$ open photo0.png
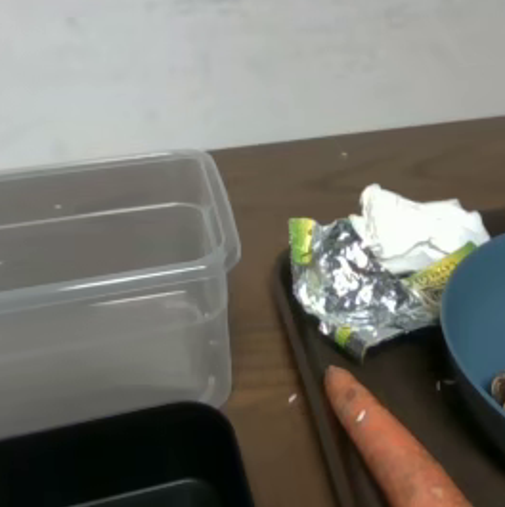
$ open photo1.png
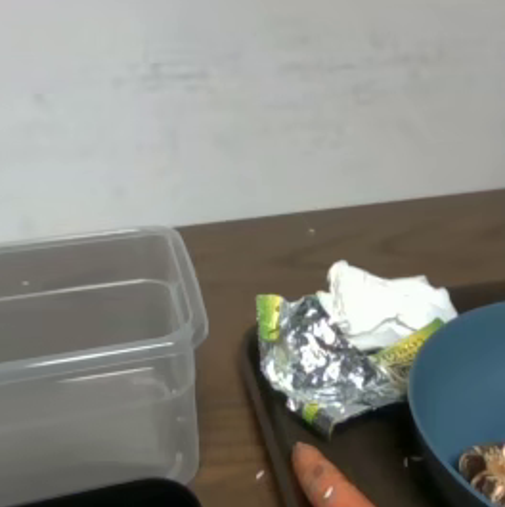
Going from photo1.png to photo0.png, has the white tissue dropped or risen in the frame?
risen
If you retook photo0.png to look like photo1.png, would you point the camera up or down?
up
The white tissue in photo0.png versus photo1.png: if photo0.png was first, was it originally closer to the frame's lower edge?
no
